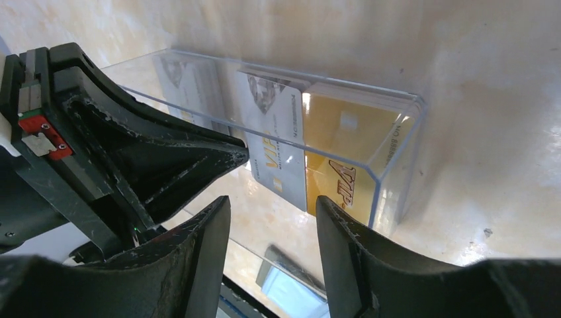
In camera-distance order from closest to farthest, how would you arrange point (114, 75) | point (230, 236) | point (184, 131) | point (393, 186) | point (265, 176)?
point (393, 186), point (184, 131), point (265, 176), point (114, 75), point (230, 236)

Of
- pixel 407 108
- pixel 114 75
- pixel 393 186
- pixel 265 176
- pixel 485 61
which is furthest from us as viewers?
pixel 114 75

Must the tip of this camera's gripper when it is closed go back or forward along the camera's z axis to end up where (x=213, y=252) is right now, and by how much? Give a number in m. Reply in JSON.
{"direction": "back", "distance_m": 0.042}

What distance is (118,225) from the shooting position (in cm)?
15.5

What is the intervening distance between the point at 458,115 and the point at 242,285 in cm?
38.3

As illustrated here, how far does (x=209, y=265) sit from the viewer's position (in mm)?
102

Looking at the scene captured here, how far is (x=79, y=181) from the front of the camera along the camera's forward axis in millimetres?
124

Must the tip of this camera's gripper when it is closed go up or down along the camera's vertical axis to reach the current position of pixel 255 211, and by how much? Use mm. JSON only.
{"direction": "down", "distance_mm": 28}

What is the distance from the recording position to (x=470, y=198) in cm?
13.9

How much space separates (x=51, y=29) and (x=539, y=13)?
1.481 ft

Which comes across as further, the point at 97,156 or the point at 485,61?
the point at 97,156

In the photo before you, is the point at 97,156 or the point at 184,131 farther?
the point at 184,131

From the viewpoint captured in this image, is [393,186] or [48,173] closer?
[48,173]

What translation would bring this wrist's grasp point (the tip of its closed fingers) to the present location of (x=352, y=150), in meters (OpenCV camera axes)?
(0.040, -0.026, -0.005)

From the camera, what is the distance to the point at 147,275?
55mm

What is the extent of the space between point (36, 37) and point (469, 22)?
0.506 m

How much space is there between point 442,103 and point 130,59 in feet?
0.857

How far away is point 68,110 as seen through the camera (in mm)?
112

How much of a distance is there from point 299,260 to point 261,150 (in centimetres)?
13.7

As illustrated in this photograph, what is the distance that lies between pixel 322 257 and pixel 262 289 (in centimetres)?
25.6

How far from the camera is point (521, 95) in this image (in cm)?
10.6

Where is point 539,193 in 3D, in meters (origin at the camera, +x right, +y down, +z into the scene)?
(0.110, 0.014, 0.120)

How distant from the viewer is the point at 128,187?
148 millimetres

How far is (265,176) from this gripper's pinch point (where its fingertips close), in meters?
0.059

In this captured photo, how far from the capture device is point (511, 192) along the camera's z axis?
0.415 feet

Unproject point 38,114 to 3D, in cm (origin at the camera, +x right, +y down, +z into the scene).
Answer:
(-8.7, -1.7, 10.1)

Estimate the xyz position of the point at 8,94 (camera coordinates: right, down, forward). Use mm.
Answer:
(-102, -25, 106)
